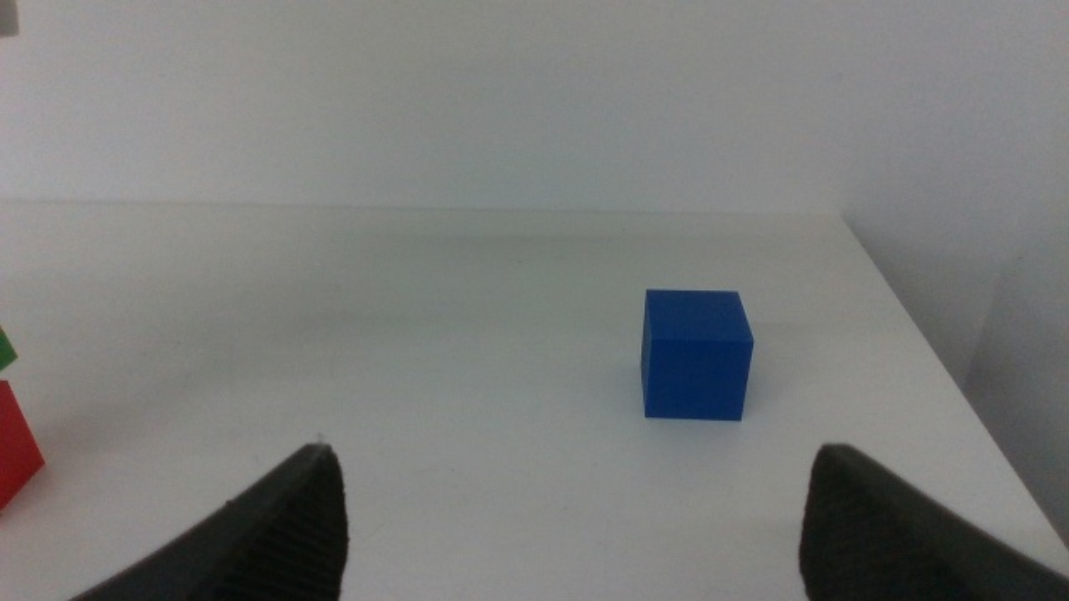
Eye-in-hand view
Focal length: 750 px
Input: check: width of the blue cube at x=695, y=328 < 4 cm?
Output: Nope
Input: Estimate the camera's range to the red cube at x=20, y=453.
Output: 34.6 cm
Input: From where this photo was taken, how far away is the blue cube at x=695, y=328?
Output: 37.1 cm
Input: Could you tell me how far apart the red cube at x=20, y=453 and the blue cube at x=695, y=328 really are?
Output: 32.0 cm
